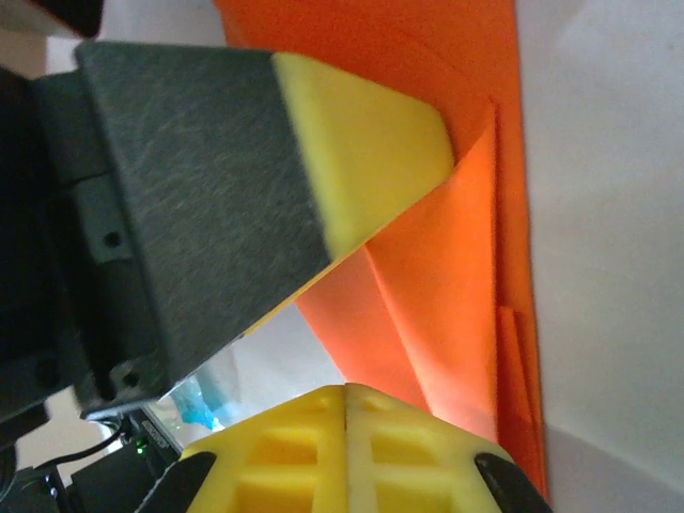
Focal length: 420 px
Tell me how far into the scene the layered folds at (449,279) sits, measured from the camera. In cm, please. Digits only.
Answer:
10
Please report the distance between the lens and the spot at pixel (565,125). In cm, please. Digits only.
Answer:
8
What's the distance to the packet at (192,401) from the camera position (cm)? Digits only.
Answer:
25
